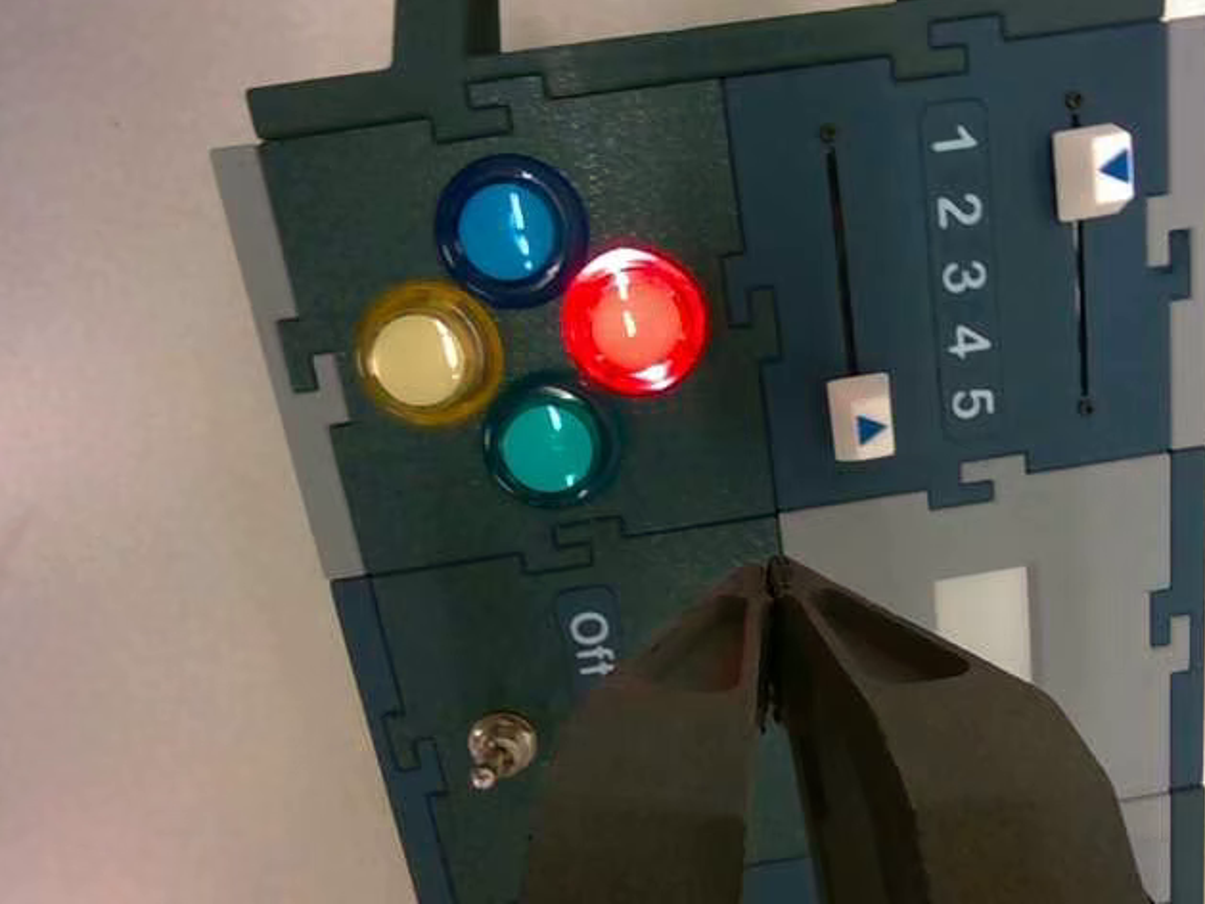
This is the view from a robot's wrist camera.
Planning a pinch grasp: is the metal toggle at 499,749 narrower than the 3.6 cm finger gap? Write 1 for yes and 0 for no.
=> 1
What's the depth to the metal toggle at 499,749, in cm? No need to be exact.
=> 21 cm
